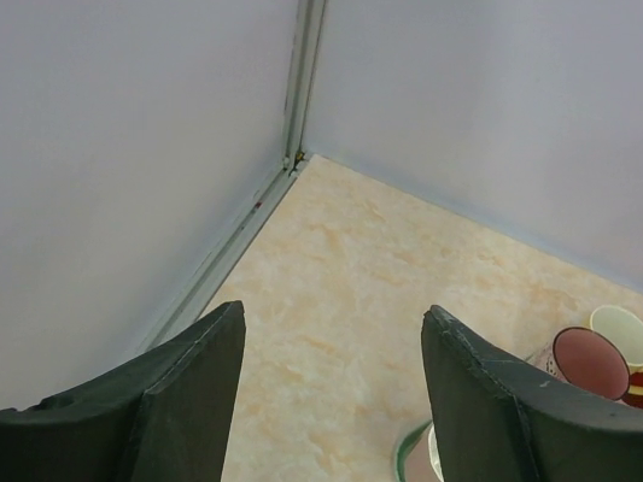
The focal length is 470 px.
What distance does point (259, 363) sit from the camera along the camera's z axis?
0.565m

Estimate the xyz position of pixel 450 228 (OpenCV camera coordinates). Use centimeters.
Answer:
(20.8, -2.0, 75.9)

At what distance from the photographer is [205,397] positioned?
106mm

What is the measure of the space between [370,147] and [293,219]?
0.185 m

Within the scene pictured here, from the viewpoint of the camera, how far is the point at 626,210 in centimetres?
67.2

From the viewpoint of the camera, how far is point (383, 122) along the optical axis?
73.8 centimetres

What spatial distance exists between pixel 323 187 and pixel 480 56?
11.74 inches

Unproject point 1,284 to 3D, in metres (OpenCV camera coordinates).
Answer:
(-0.235, 0.032, 0.345)

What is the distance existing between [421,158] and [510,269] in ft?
0.731

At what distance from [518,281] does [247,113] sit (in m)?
0.468

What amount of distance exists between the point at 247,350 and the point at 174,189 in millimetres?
208

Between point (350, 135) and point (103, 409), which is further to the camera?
point (350, 135)

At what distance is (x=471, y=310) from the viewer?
66.8 cm

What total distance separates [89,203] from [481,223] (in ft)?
1.952

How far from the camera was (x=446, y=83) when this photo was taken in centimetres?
65.4

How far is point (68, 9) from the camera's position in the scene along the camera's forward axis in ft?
0.999

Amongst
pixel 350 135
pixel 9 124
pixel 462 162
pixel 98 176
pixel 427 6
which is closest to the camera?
pixel 9 124

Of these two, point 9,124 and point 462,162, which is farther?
point 462,162

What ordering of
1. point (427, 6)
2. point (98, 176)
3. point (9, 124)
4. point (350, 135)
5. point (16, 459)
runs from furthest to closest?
point (350, 135) > point (427, 6) > point (98, 176) > point (9, 124) > point (16, 459)

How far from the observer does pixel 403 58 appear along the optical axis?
0.655 m

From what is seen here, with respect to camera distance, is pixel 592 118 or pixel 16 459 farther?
pixel 592 118

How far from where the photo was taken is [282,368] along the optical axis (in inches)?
22.25

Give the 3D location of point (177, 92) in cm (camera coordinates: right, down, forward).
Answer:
(-13.9, -14.5, 46.3)
